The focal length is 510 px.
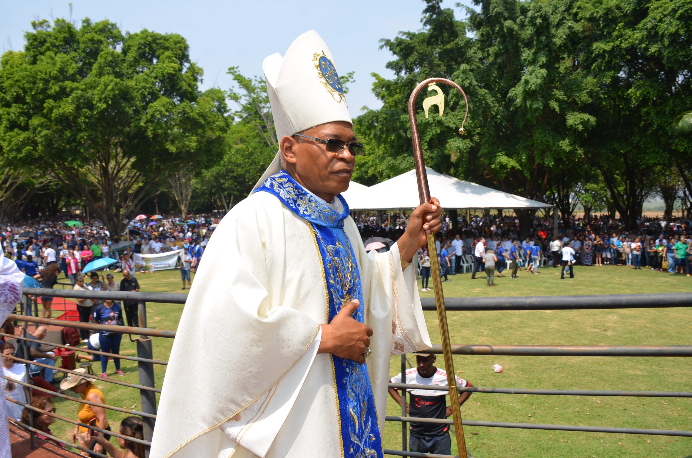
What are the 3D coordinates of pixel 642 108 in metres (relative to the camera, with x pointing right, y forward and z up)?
(11.24, 19.33, 4.57)

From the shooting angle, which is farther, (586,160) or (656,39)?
(586,160)

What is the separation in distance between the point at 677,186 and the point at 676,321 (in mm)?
38630

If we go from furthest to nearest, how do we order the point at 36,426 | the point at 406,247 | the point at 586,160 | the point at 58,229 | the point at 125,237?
1. the point at 58,229
2. the point at 125,237
3. the point at 586,160
4. the point at 36,426
5. the point at 406,247

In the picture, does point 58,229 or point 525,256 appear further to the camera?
point 58,229

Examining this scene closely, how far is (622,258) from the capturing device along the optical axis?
66.1 ft

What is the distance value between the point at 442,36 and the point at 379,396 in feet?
72.6

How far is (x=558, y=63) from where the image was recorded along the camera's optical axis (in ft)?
65.1

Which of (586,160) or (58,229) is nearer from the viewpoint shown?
(586,160)

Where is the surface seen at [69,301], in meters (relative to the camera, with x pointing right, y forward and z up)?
(-7.23, 13.34, -1.89)

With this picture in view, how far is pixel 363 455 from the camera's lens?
1.76m

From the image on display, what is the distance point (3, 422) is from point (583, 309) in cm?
320

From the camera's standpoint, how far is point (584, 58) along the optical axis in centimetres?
2128

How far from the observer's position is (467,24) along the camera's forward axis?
21.9 m

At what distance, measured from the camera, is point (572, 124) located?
19.0m

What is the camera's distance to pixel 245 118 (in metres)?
51.0

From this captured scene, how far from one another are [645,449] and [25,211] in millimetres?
64903

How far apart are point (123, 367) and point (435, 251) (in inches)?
338

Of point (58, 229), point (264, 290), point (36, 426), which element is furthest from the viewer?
point (58, 229)

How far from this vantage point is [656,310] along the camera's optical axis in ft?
38.6

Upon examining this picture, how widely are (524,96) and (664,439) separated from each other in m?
15.7

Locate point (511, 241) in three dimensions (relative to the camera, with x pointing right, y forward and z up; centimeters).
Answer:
(606, 1873, -47)

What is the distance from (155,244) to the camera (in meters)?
22.9
